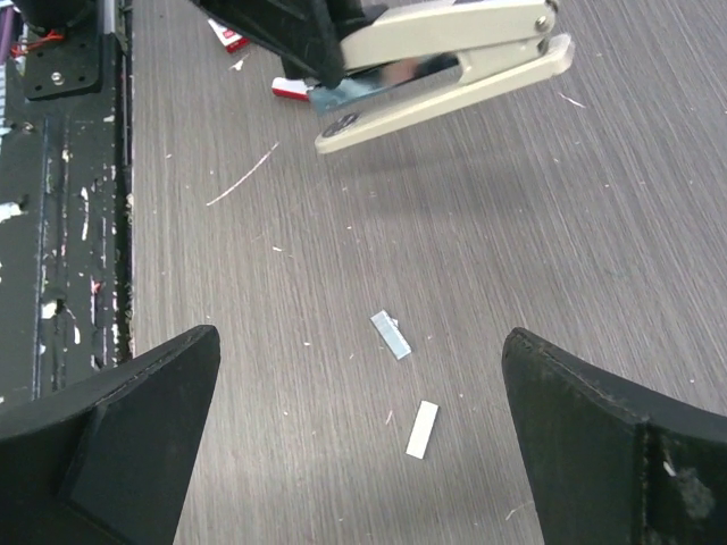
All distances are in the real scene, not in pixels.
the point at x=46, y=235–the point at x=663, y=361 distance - 473 mm
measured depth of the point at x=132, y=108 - 444 mm
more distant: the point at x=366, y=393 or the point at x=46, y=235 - The point at x=46, y=235
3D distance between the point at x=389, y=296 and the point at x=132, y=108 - 294 mm
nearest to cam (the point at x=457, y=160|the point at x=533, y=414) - The point at x=533, y=414
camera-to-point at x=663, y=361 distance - 326 mm
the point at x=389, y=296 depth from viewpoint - 358 mm
